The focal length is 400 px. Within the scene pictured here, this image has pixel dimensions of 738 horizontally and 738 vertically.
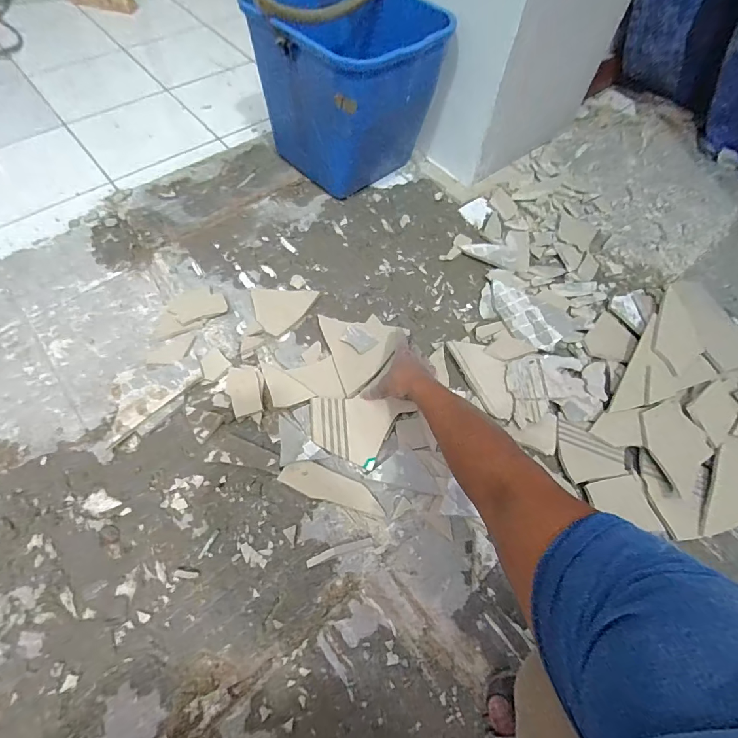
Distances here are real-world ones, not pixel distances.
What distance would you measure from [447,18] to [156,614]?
3.831 feet

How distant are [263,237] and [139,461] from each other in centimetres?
53.9

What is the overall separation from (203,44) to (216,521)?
1517mm

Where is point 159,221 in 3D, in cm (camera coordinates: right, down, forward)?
(-48.5, -34.2, 92.6)

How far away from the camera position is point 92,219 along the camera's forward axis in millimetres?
928

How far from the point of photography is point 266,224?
0.938 meters

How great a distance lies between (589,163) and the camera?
1100mm

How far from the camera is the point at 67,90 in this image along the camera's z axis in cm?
117.4

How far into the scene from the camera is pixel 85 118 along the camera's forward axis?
111.0cm

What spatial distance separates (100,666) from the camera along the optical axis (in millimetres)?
534

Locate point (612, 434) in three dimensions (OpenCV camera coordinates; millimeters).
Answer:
(422, 114, 695)

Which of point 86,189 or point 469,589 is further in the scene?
point 86,189

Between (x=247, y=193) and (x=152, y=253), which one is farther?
(x=247, y=193)

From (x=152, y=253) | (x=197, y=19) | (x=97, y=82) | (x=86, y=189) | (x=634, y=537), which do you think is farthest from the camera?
(x=197, y=19)

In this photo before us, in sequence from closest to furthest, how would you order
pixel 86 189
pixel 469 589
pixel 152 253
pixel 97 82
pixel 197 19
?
pixel 469 589 < pixel 152 253 < pixel 86 189 < pixel 97 82 < pixel 197 19

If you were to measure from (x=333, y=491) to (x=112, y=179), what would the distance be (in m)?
0.949

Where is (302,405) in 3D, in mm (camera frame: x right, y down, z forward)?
(-119, 65, 715)

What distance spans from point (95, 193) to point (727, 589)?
1261 mm

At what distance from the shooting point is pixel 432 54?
77.1 cm

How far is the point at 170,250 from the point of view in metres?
0.887

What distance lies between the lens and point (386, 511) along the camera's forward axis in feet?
2.104

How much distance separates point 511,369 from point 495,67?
61.1cm
